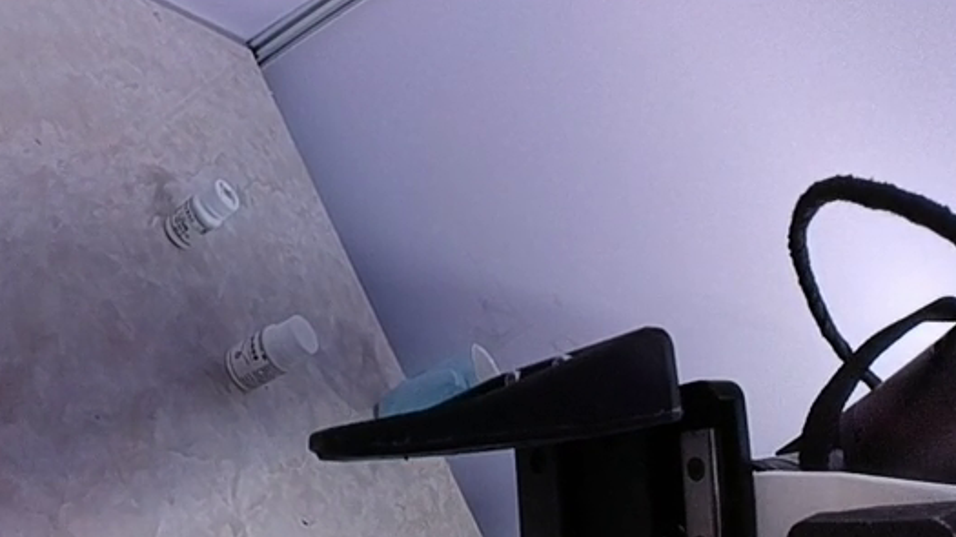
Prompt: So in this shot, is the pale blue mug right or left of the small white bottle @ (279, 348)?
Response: right

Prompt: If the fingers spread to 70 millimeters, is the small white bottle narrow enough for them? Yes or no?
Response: Yes.

